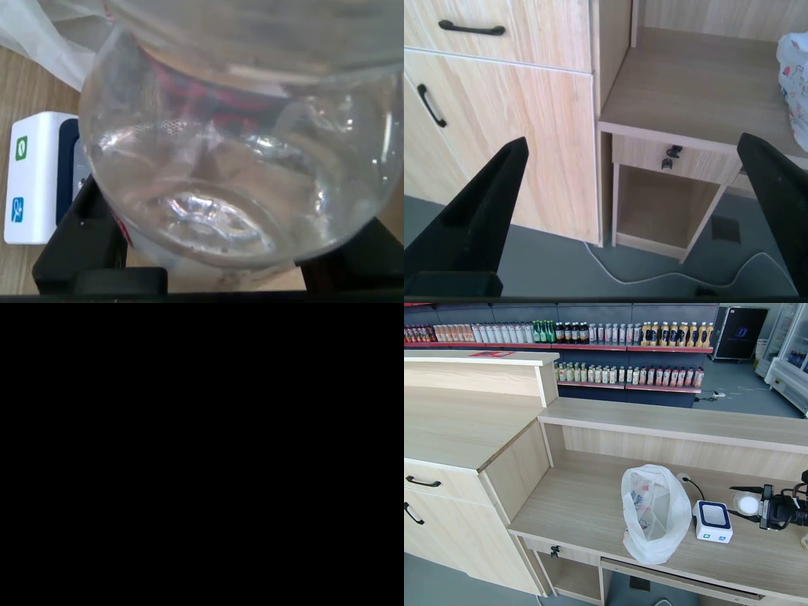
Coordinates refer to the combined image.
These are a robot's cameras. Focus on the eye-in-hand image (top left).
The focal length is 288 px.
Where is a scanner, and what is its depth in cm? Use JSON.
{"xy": [45, 177], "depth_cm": 19.7}
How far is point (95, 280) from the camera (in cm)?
6.4
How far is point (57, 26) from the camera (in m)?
0.270
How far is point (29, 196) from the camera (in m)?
0.199
